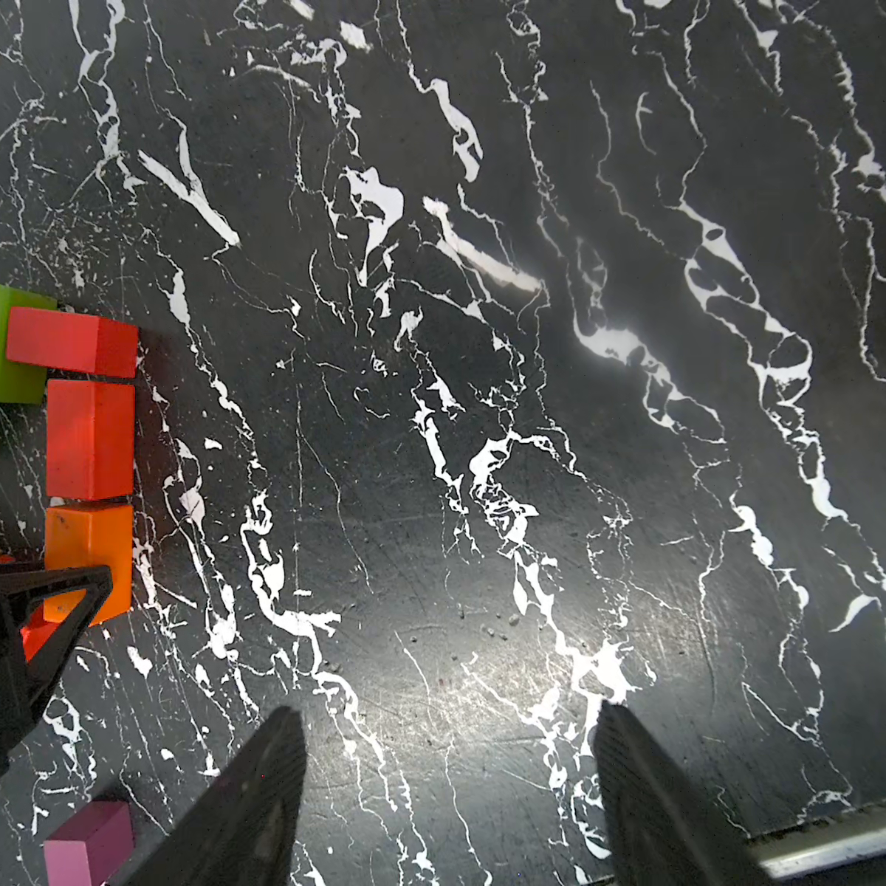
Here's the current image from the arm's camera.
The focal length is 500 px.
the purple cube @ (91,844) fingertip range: 31 cm
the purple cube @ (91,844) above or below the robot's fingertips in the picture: below
